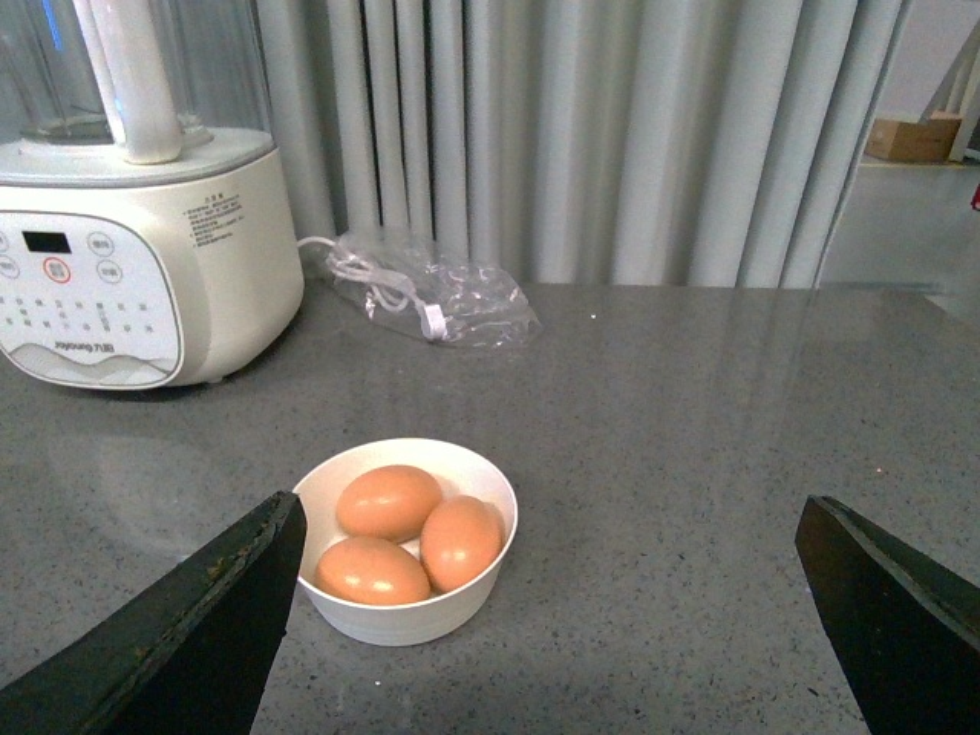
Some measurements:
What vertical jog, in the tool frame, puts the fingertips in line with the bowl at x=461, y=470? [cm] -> Down: 15.3 centimetres.
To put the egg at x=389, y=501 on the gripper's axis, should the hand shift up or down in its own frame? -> Down.
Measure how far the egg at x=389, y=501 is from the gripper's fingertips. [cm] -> 23.5 centimetres.
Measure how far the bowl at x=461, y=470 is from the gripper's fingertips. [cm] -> 25.3 centimetres.
